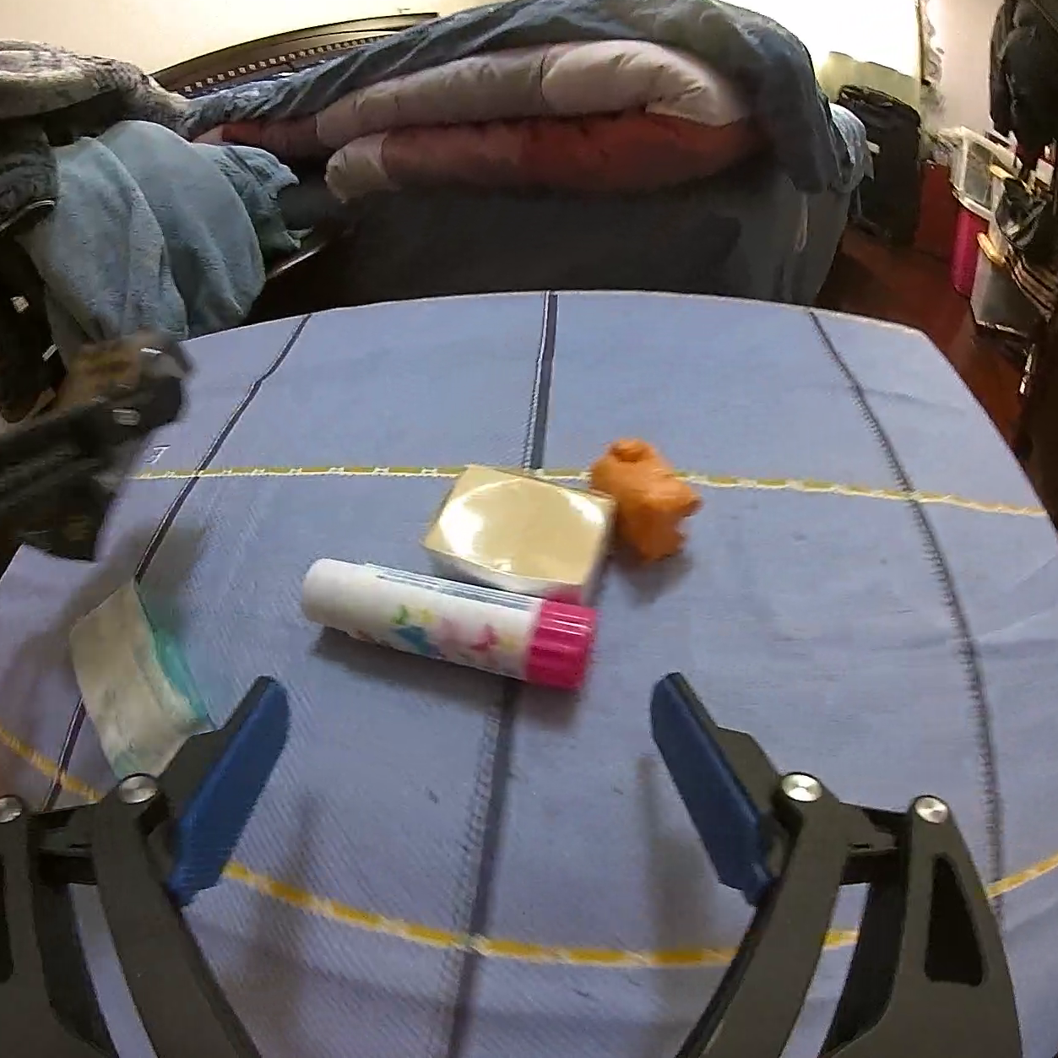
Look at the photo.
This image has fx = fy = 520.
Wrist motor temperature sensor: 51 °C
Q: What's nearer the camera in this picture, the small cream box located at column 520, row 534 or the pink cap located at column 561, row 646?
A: pink cap
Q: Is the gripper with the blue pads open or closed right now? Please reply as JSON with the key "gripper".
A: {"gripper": "open"}
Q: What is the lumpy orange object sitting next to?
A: It is sitting next to a small box with a shiny gold top.
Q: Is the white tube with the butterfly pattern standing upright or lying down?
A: The white tube is lying down on its side.
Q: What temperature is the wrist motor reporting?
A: 51 °C
